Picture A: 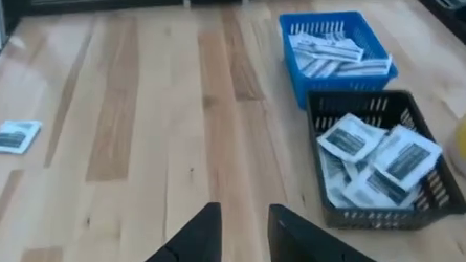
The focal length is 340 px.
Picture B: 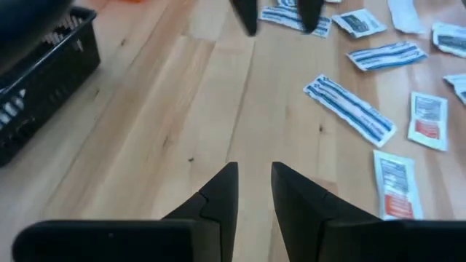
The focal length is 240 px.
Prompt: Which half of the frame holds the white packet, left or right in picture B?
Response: right

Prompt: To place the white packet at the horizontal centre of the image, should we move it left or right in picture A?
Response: left

